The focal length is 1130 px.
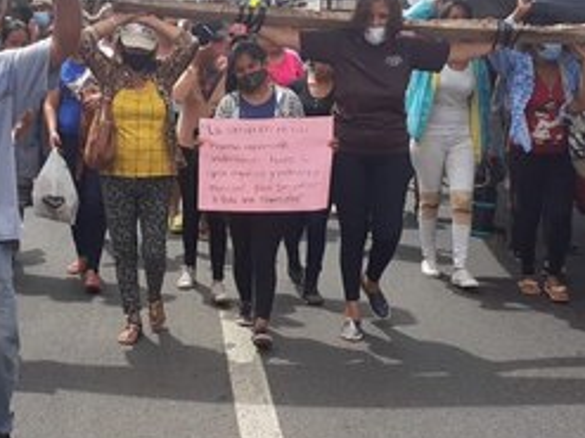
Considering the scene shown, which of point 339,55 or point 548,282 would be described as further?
point 548,282

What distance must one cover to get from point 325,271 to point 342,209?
183 cm

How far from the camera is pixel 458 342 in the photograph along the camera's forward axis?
5.99m

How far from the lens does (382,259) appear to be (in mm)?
6330

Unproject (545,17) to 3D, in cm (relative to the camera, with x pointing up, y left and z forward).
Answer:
(119, -148, 687)

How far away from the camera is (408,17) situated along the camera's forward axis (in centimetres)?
633

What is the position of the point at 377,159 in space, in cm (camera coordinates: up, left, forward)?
(31, -43, 592)

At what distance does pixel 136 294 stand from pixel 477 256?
3.25 m

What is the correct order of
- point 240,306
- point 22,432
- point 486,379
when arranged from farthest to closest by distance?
point 240,306
point 486,379
point 22,432

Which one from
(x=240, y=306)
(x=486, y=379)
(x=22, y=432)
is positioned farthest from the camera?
(x=240, y=306)

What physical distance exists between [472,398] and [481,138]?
109 inches

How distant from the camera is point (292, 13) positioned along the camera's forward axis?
5.40m

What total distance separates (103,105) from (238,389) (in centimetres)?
164

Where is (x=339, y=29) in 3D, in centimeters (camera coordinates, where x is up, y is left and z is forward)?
(94, -23, 565)

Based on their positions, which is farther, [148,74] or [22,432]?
[148,74]

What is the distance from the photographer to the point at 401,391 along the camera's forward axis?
5128 millimetres

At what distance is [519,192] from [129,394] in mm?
3184

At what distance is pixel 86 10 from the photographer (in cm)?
633

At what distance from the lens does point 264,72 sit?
231 inches

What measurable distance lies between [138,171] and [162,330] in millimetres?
899

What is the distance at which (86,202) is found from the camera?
6751mm

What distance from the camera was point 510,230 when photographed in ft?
26.4
